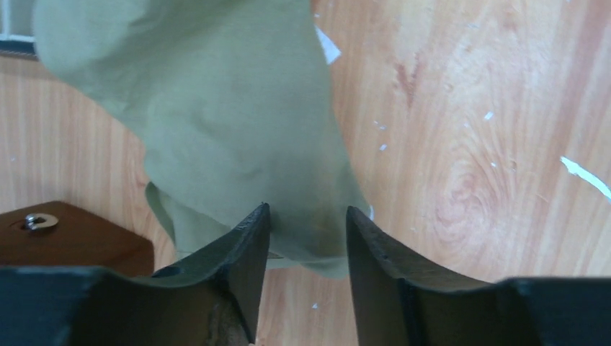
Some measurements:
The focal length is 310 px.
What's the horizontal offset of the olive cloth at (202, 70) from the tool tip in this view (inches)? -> Left 2.4 in.
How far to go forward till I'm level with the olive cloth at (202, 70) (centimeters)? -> Approximately 7.7 cm.
